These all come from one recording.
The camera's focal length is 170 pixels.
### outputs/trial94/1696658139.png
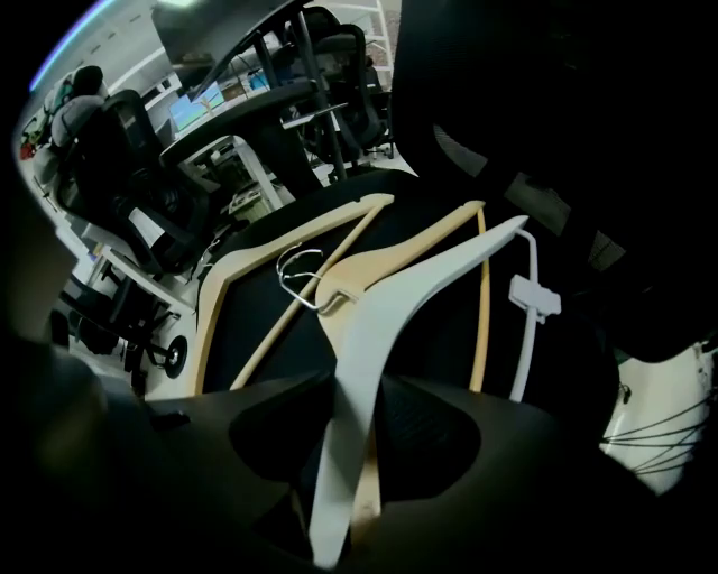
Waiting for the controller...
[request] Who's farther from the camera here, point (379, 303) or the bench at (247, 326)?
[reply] bench at (247, 326)
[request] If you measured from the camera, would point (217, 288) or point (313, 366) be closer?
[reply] point (313, 366)
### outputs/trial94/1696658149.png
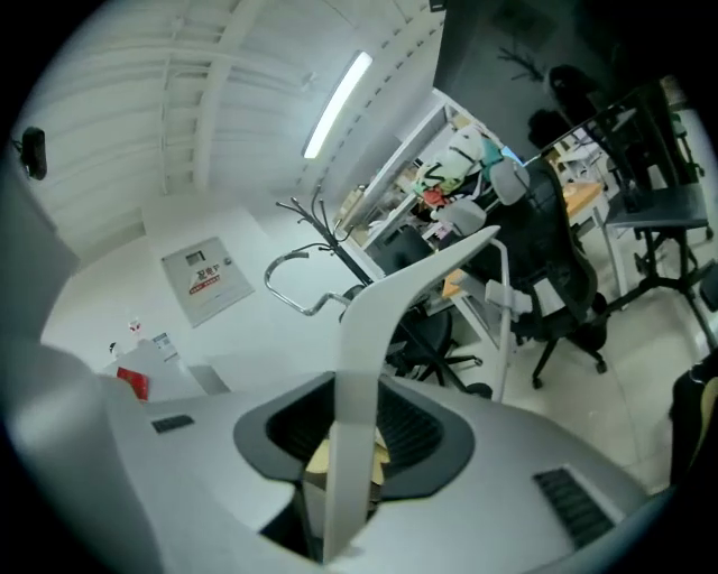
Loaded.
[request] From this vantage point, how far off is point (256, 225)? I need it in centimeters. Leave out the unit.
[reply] 139.2
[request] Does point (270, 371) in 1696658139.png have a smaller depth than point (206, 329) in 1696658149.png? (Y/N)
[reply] Y
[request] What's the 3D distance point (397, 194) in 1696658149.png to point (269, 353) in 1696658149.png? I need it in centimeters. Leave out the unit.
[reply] 316.1
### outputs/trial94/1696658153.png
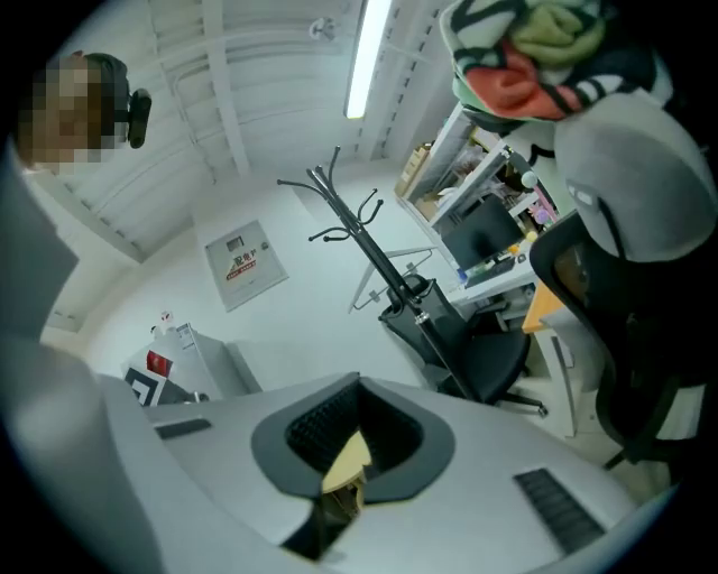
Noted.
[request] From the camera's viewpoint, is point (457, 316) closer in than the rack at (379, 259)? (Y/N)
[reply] N
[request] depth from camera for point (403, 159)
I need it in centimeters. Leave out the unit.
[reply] 216.7
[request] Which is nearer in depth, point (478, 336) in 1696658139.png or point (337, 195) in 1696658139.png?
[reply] point (478, 336) in 1696658139.png
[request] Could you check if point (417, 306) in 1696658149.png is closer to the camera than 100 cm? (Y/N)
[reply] N
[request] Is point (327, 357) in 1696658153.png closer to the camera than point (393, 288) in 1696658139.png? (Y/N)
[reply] N
